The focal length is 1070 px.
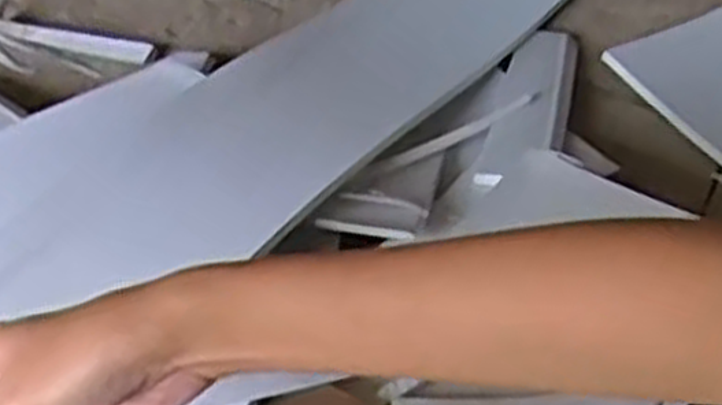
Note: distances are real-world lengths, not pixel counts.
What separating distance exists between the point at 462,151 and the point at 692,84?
12.14 inches

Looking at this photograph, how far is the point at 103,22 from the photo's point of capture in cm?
124.1

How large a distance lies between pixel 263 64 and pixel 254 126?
6.3 cm

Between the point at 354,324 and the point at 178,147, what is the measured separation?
2.380 feet

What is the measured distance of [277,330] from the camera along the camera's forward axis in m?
0.389

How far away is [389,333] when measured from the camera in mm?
381

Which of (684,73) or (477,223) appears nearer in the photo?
(477,223)

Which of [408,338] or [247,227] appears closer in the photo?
[408,338]

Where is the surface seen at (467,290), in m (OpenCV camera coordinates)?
(0.037, 0.030, 0.369)

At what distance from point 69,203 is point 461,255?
0.746m

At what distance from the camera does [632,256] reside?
0.351m

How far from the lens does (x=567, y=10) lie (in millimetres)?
1218

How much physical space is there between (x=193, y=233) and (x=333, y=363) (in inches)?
28.89

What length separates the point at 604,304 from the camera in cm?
35.4

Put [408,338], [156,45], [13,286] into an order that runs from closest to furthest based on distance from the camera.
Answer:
[408,338], [13,286], [156,45]

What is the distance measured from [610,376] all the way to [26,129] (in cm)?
77.5

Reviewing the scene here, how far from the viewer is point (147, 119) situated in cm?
106.2

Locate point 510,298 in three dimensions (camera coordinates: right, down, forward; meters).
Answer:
(0.051, 0.033, 0.364)

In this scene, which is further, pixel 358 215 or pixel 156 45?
pixel 156 45

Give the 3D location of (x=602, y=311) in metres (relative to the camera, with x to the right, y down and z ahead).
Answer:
(0.081, 0.037, 0.355)

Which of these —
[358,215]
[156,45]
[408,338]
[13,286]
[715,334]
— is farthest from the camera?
[156,45]

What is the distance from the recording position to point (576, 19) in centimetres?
121.7

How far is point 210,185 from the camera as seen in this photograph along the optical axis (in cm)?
110.5
